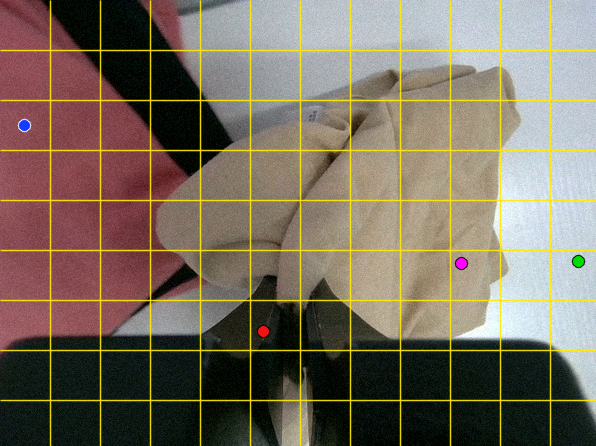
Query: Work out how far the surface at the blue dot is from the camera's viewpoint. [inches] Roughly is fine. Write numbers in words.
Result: Seven inches.
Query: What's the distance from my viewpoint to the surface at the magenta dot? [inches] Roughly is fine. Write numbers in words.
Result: Nine inches.
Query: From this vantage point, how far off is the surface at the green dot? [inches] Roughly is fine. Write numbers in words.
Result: Twelve inches.
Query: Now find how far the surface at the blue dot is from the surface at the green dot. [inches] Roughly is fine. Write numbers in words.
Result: Fifteen inches.
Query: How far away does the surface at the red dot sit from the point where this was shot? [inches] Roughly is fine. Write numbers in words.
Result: Three inches.
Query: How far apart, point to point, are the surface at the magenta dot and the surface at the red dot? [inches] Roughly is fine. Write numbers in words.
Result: Seven inches.
